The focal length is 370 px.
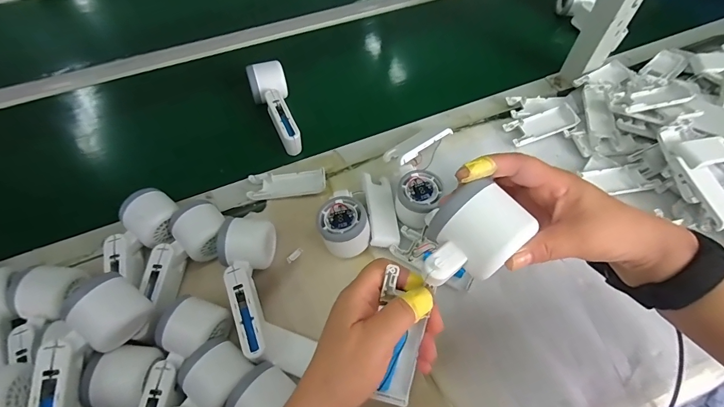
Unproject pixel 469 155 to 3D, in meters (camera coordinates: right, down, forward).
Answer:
(0.153, -0.069, 0.537)

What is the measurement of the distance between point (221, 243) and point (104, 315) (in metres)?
0.125

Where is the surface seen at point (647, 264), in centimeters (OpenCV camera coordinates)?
(20.8, 4.5, 27.4)

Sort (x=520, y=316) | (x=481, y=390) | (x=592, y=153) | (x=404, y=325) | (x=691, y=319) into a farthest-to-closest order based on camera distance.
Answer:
1. (x=592, y=153)
2. (x=520, y=316)
3. (x=481, y=390)
4. (x=691, y=319)
5. (x=404, y=325)

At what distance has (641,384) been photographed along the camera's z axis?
1.252ft

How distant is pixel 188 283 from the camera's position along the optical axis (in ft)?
1.443

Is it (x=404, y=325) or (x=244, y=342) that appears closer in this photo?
(x=404, y=325)

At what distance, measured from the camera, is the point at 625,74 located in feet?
1.970

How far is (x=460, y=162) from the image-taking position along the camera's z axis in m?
0.532

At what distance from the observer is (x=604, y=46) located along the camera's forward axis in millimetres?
575

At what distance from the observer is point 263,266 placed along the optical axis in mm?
428

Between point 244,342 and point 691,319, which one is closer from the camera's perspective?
point 691,319

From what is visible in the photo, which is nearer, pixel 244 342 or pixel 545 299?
pixel 244 342

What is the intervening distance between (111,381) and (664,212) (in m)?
0.655

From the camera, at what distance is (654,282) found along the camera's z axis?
282 mm

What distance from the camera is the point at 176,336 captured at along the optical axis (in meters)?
0.359

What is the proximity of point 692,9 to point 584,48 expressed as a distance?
1.835 ft

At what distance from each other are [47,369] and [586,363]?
509 millimetres

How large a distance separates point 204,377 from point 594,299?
427 mm

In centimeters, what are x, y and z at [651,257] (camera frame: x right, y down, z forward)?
(20.7, 3.9, 26.8)

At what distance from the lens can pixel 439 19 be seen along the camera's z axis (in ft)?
2.515

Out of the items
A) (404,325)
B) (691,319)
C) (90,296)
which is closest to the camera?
(404,325)

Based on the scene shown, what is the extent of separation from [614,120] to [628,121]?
18 millimetres
